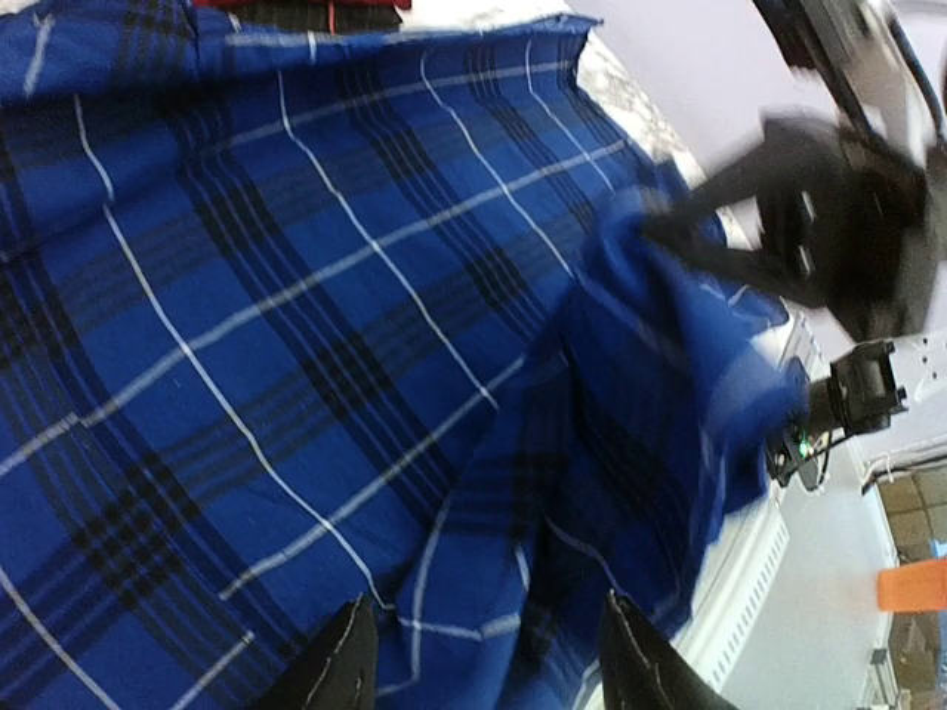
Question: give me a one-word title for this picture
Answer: plaid

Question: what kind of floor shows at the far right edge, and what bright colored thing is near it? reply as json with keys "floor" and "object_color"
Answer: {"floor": "brown tiles", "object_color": "orange"}

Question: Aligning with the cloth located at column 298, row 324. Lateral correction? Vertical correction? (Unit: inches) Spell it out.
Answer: Four inches to the left and zero inches up

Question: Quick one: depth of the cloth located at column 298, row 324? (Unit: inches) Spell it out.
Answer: Ten inches

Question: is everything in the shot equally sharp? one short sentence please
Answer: no, the dark gripper at the upper right and the bit of fabric by it are blurry, while most of the rest is clearer.

